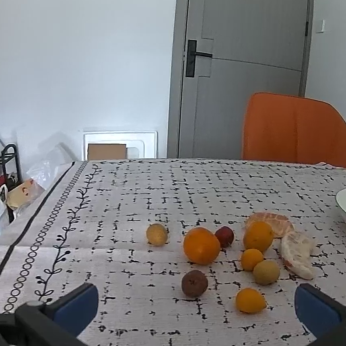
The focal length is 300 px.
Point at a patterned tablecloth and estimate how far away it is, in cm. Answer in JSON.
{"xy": [120, 203], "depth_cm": 44.6}
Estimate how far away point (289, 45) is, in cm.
166.8
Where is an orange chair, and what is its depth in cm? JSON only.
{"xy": [297, 127], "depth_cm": 97.9}
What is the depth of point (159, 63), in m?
1.625
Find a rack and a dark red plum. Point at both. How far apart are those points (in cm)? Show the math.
Rack: pixel (17, 159), depth ~ 169.9 cm
Dark red plum: pixel (194, 283), depth ~ 27.7 cm
Difference across the image ~ 127.2 cm
Depth difference = 169.9 - 27.7 = 142.2 cm
Straight-line distance = sqrt(difference across the image**2 + depth difference**2) = sqrt(127.2**2 + 142.2**2) = 190.8 cm
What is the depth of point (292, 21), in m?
1.589
